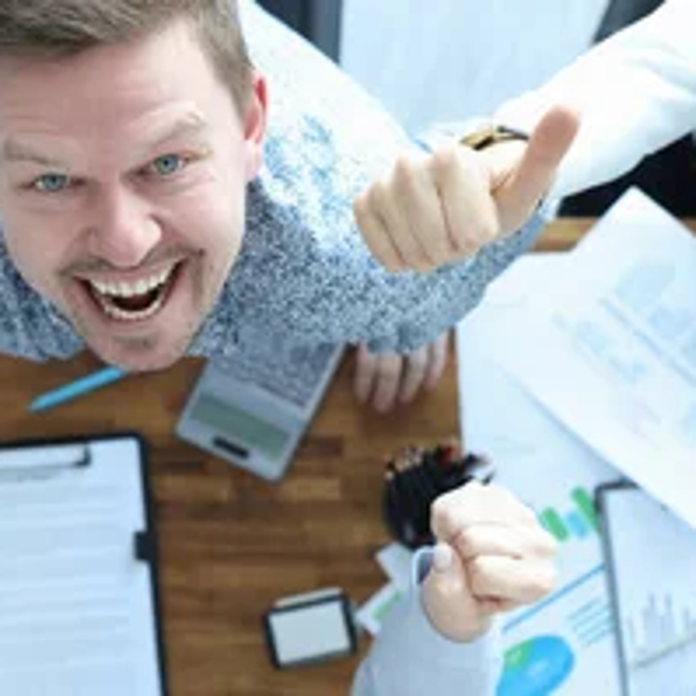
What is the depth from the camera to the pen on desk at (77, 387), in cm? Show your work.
Edge pixels: (26, 410), (122, 368)
Physical span parallel to the image plane ≈ 9.4 cm
Apparent span = √((122 − 26)² + (410 − 368)²) = 105 px
Focal length ≈ 1660 px
Depth = focal length × physical span / apparent span = 1660 × 9.4 / 105 = 148.6 cm
